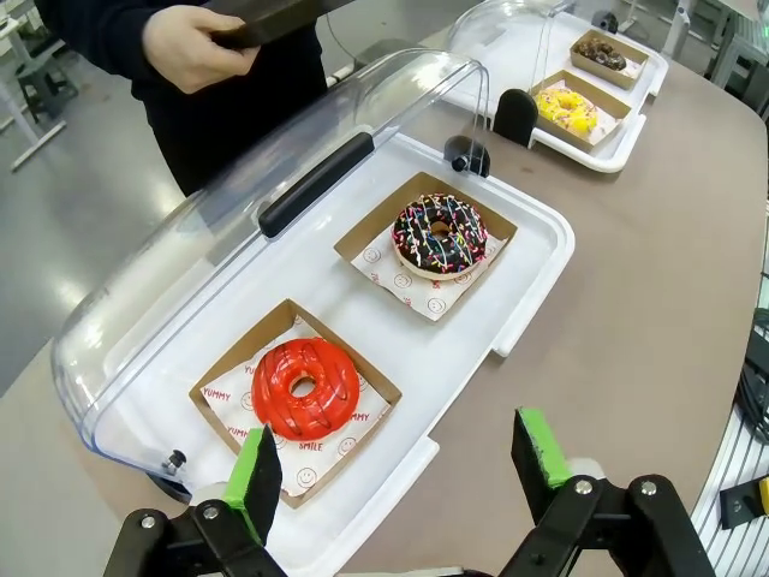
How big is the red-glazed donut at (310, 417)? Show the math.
Actual size: about 9.1 cm
Edge pixels: (252, 389), (358, 389)
Apparent size = 358 - 252 = 106 px
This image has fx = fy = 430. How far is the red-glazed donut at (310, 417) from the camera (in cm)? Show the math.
Distance = focal length * actual size / apparent size = 430 * 9.1 / 106 = 36.9 cm
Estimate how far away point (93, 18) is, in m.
0.344
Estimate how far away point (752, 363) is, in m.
0.501
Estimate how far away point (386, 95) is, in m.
0.312
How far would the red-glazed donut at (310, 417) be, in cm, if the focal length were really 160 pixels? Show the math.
Distance = focal length * actual size / apparent size = 160 * 9.1 / 106 = 13.7 cm
